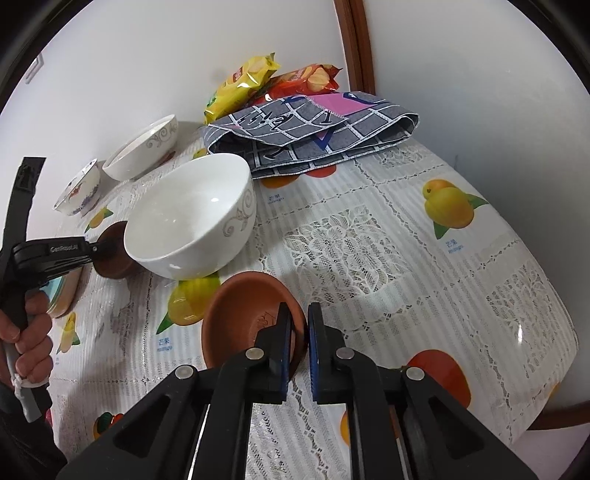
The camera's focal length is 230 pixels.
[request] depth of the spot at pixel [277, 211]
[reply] 21.2 cm.
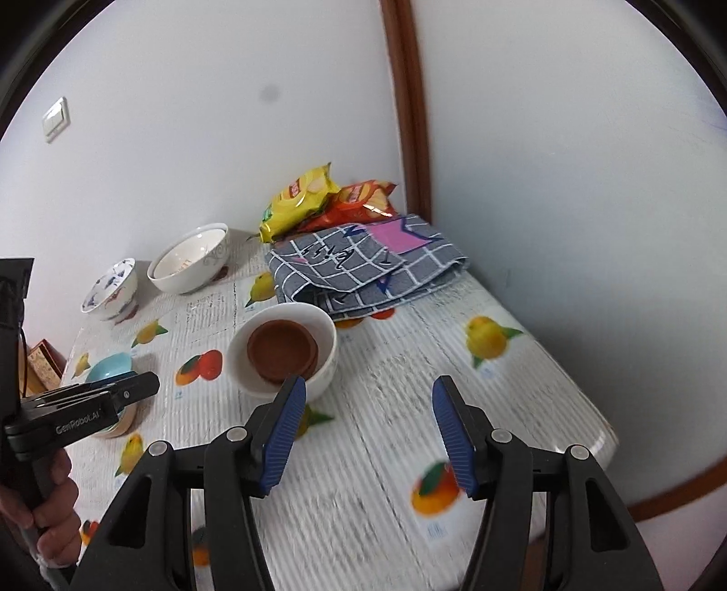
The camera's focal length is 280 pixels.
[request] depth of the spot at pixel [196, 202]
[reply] 50.5 cm.
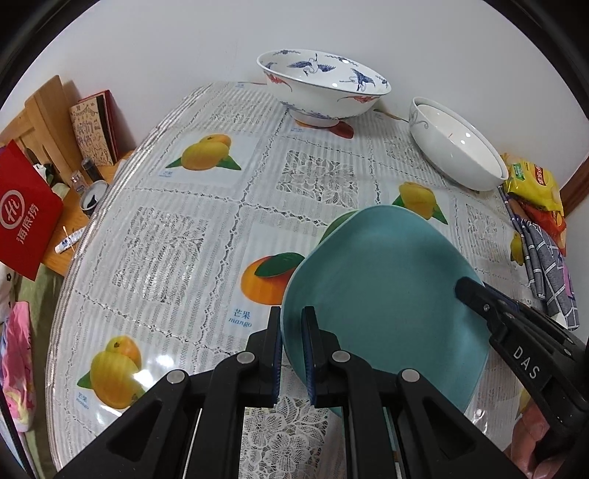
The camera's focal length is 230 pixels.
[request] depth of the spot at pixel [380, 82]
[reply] 23.2 cm.
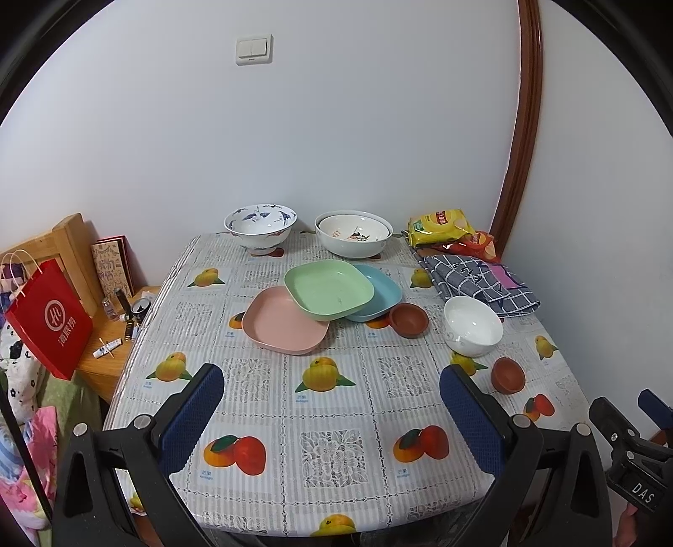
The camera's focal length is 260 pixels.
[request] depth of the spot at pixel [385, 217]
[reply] 73.2 cm.
